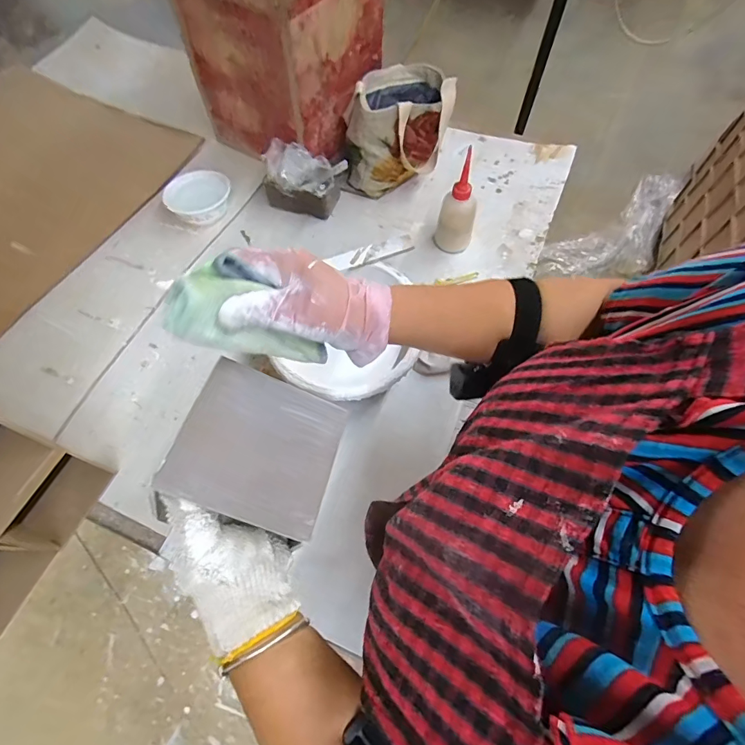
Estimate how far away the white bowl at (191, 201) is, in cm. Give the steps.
Endpoints: (161, 197), (229, 197)
Physical size ≈ 12.3 cm
Size in pixels = 229 − 161 = 68 px
Focal length ≈ 430 px
Depth = focal length × physical size / size in pixels = 430 × 12.3 / 68 = 77.8 cm
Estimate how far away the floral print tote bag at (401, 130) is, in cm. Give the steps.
Endpoints: (395, 64), (395, 188)
Physical size ≈ 22.8 cm
Size in pixels = 188 − 64 = 124 px
Depth = focal length × physical size / size in pixels = 430 × 22.8 / 124 = 79.1 cm
